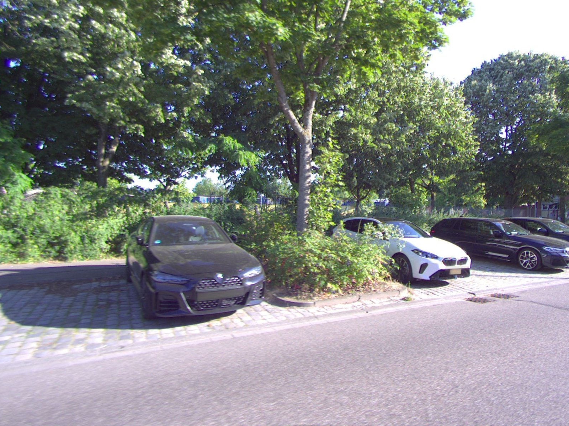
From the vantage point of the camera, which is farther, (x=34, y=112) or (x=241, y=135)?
(x=34, y=112)

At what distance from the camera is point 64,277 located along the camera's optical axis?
803 cm

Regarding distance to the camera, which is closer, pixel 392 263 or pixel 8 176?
pixel 392 263

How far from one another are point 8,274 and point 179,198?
558 centimetres

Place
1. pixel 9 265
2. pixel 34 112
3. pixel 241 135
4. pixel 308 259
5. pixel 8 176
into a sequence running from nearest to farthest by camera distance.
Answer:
pixel 308 259 → pixel 9 265 → pixel 8 176 → pixel 241 135 → pixel 34 112

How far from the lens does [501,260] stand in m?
11.3

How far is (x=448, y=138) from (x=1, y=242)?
1881cm

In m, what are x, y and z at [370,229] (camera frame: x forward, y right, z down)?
(7.47, 1.87, 0.34)

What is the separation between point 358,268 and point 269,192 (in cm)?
712

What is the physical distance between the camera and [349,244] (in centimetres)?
832

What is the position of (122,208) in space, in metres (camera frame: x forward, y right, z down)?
(12.32, -5.49, -0.15)

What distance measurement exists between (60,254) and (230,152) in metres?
5.75

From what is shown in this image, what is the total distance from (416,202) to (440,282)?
10466 millimetres

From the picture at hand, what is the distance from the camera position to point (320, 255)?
22.8 ft

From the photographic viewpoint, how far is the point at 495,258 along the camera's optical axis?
38.5 ft

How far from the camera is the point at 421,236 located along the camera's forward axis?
8652mm

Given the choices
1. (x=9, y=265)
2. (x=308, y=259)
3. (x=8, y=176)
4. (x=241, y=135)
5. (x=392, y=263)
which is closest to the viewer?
(x=308, y=259)

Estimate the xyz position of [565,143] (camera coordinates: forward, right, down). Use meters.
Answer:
(14.80, 12.54, -2.96)

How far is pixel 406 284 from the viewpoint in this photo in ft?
24.9

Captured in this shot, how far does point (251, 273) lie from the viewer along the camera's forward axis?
566 cm

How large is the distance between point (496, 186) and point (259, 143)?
1962 cm

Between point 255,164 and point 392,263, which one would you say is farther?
point 255,164

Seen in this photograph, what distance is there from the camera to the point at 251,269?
5.77 meters
